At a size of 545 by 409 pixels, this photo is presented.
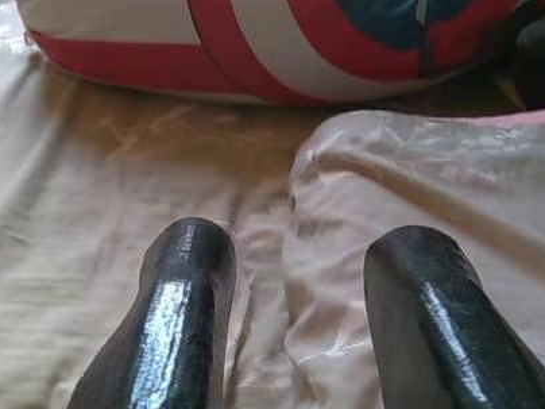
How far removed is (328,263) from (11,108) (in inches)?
18.96

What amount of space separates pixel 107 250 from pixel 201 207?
4.34 inches

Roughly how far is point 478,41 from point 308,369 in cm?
45.8

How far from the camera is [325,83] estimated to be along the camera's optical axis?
0.64 m

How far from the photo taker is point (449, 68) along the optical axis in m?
0.65

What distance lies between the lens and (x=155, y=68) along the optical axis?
647 millimetres

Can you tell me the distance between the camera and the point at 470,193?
0.46 metres

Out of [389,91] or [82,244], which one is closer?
[82,244]

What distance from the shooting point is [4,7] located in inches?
34.32

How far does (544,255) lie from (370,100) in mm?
334

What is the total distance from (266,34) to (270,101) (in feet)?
0.32

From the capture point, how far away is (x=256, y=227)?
0.57 metres

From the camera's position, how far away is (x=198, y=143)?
25.70 inches

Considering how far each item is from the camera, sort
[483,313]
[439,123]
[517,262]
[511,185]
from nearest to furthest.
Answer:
[483,313], [517,262], [511,185], [439,123]

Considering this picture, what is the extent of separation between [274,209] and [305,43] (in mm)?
187

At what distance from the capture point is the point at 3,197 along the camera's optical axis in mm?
560

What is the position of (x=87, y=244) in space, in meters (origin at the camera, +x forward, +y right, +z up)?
(0.528, -0.181, -0.040)

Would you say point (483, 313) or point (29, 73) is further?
point (29, 73)

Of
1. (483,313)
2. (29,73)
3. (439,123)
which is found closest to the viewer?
(483,313)

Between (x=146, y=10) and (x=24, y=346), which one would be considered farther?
(x=146, y=10)

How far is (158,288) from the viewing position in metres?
0.07

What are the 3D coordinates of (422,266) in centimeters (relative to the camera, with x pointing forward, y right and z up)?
(8.6, 2.4, -1.0)

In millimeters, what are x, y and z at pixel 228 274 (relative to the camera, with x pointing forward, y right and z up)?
(92, -7, -12)
